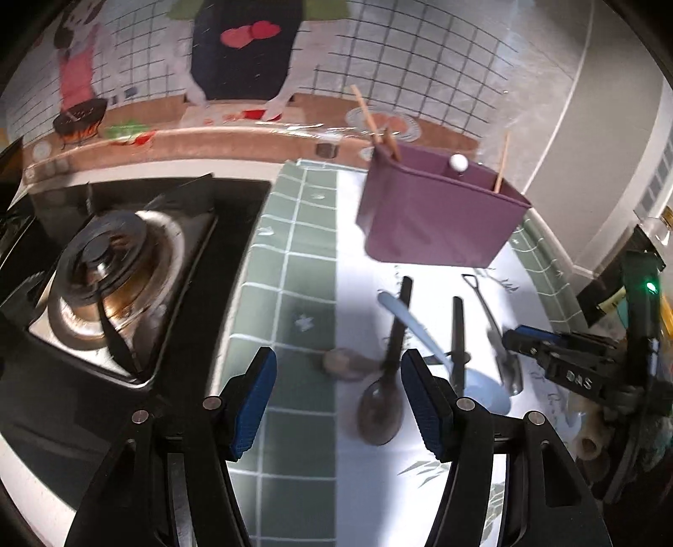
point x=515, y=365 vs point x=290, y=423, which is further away Point x=515, y=365
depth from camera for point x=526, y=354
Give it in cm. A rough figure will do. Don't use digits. Eighteen centimetres
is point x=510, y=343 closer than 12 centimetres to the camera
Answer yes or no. No
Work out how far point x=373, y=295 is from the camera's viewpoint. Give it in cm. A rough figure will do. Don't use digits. Twenty-four centimetres
